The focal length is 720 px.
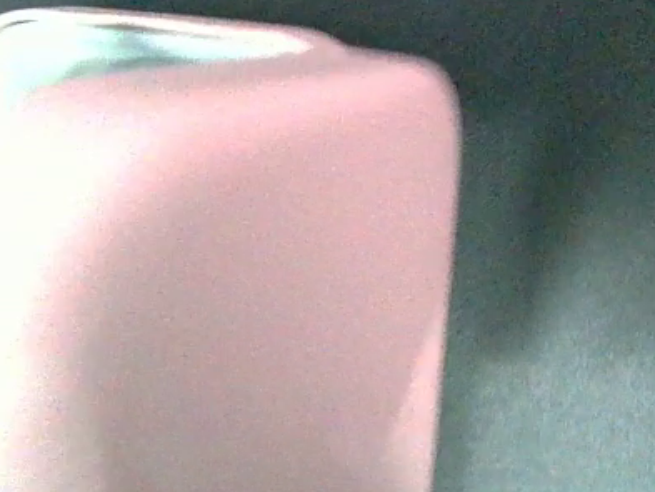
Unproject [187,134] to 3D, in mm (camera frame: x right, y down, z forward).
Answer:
(-22, -18, 122)

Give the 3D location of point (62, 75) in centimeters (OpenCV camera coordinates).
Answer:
(-4.5, -3.0, 13.4)

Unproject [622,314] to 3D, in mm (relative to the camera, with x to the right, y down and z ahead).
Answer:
(53, 13, 124)

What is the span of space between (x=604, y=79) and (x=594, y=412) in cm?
6.4

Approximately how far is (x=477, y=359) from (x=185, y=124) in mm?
67

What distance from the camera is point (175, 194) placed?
121 millimetres

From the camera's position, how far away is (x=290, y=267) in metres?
0.124

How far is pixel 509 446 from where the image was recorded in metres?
0.141

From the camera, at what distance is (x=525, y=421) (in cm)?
13.8

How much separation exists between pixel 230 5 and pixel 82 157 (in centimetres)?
3.5

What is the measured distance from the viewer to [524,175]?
0.121m

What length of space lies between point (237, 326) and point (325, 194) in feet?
0.086

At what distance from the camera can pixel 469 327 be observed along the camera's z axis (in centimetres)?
13.4

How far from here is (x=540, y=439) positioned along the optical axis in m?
0.138

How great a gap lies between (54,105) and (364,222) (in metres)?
0.057

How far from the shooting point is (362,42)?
12.0 centimetres

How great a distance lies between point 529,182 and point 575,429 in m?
0.051

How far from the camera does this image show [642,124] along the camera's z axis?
0.111 metres
